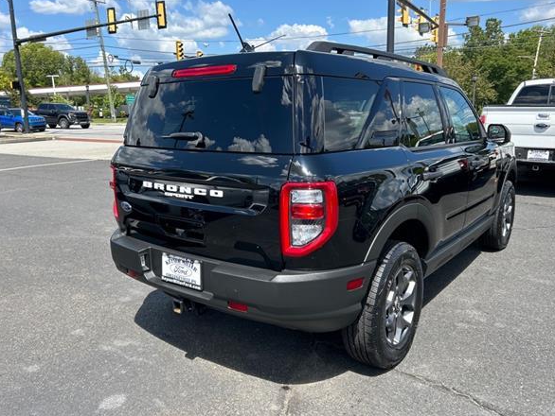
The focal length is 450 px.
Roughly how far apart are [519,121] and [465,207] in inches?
183

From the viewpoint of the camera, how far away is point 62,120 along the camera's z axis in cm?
3618

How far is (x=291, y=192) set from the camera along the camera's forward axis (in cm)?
225

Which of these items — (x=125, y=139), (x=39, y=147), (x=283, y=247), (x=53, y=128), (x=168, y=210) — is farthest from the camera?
(x=53, y=128)

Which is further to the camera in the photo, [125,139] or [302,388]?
[125,139]

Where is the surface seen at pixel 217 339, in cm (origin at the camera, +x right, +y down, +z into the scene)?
(-44, 97, 331)

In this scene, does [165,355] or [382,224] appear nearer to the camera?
[382,224]

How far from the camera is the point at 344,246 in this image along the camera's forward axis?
2.38 metres

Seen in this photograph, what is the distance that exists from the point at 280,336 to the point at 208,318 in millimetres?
664

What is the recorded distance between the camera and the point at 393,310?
9.41 ft

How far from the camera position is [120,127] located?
132 ft

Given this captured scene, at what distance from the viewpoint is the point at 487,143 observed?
14.5 feet

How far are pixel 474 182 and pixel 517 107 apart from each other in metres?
4.44

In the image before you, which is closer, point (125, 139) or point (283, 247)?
point (283, 247)

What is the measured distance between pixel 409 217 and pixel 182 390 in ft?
5.72

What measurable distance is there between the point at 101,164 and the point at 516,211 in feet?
35.5

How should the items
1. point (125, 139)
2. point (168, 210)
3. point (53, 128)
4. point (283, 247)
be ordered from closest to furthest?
point (283, 247), point (168, 210), point (125, 139), point (53, 128)

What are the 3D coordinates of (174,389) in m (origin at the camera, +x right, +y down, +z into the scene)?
(-0.62, 1.09, 2.74)

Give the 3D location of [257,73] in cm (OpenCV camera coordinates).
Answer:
(-11, -74, 247)

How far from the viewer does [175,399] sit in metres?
2.64

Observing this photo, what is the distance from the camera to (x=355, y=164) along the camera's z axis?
2.45 meters

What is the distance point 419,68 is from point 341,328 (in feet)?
8.43

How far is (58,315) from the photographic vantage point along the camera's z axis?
3.76 m
